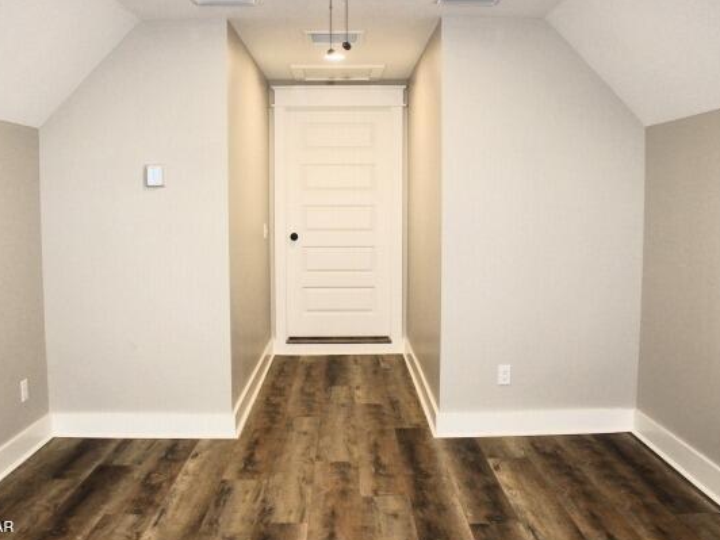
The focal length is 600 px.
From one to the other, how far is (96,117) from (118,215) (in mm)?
557

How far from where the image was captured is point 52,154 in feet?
10.8

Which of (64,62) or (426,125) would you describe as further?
(426,125)

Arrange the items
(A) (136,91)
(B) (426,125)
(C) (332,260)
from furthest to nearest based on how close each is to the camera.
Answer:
(C) (332,260)
(B) (426,125)
(A) (136,91)

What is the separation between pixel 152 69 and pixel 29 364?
1.74 metres

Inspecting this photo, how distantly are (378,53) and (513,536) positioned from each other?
3.10m

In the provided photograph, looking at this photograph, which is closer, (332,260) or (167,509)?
(167,509)

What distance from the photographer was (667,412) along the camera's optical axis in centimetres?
319

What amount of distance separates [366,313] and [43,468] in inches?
117

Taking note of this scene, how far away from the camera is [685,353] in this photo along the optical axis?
3022 mm

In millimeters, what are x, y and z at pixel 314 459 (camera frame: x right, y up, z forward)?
(-236, -984, 3130)

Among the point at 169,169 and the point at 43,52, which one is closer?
the point at 43,52

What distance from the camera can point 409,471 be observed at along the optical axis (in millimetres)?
2998

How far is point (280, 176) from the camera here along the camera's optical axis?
5.19m

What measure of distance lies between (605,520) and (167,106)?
296 cm

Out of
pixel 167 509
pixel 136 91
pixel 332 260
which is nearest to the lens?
pixel 167 509

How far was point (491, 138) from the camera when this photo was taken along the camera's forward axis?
3347mm

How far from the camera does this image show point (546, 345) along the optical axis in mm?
3467

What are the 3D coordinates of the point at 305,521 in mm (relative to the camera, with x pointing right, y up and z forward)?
(-230, -1053, 2524)

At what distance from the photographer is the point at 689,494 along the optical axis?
9.04ft

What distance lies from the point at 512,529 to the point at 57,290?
8.75 ft

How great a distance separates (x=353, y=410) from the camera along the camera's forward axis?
12.7 ft

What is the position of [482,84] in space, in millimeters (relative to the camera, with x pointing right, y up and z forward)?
(679, 1029, 3329)
